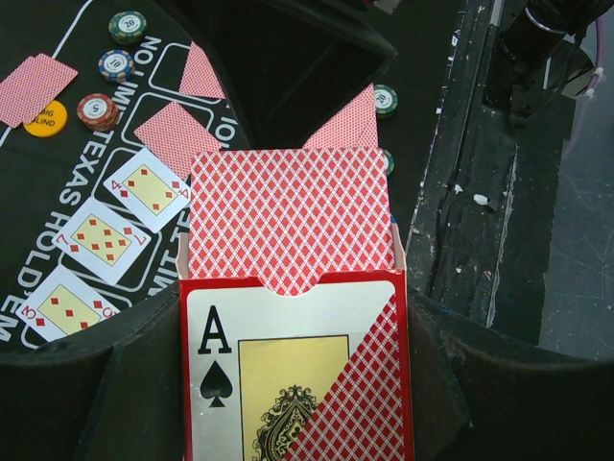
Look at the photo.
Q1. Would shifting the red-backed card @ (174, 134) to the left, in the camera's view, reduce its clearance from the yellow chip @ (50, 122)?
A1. Yes.

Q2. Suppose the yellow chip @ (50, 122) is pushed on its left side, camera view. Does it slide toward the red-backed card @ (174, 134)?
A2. Yes.

